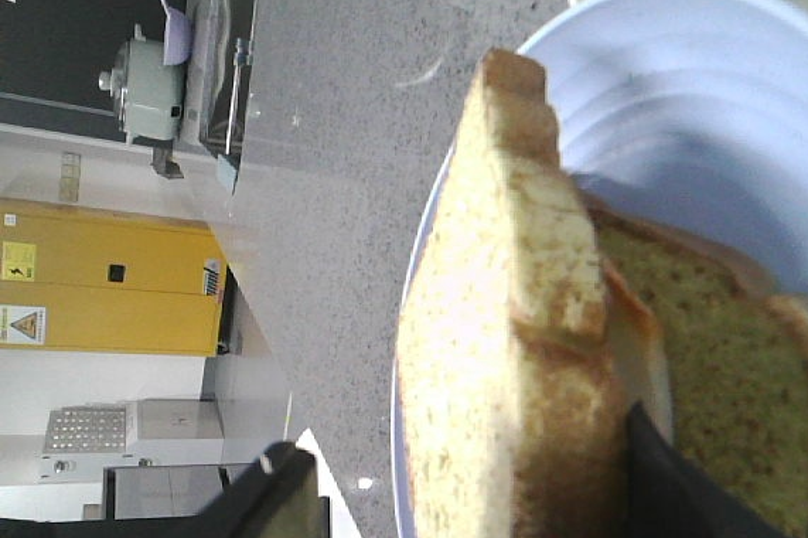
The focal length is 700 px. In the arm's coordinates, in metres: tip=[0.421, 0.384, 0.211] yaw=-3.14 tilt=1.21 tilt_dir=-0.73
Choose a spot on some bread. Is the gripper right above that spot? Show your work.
Bread: pixel (514, 395)
Where the gripper would land: (488, 489)
Offset right in the picture ≈ 0.017 m
Offset up in the picture ≈ 0.013 m
Picture right, in the arm's axes = (cos(yaw), sin(yaw)) = (cos(-3.14), sin(-3.14)) = (-1.000, -0.002)
Picture up, in the arm's axes = (-sin(yaw), cos(yaw)) = (0.002, -1.000)
Move = offset right * picture right + offset up * picture up = 0.017 * (-1.000, -0.002) + 0.013 * (0.002, -1.000) = (-0.017, -0.013) m
Target = tip + move = (0.421, 0.384) + (-0.017, -0.013) = (0.404, 0.371) m
Distance to move = sqrt((-0.017)^2 + (-0.013)^2) = 0.021 m
Lined up (within 0.02 m)? 0.021 >= 0.02, so no
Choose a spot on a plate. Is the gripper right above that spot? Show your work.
Plate: pixel (722, 116)
Where the gripper would land: (488, 489)
Offset right in the picture ≈ 0.002 m
Offset up in the picture ≈ 0.090 m
Picture right, in the arm's axes = (cos(yaw), sin(yaw)) = (cos(-3.14), sin(-3.14)) = (-1.000, -0.002)
Picture up, in the arm's axes = (-sin(yaw), cos(yaw)) = (0.002, -1.000)
Move = offset right * picture right + offset up * picture up = 0.002 * (-1.000, -0.002) + 0.090 * (0.002, -1.000) = (-0.002, -0.090) m
Target = tip + move = (0.421, 0.384) + (-0.002, -0.090) = (0.419, 0.294) m
Distance to move = sqrt((-0.002)^2 + (-0.090)^2) = 0.090 m
Lined up (within 0.02 m)? 0.090 >= 0.02, so no
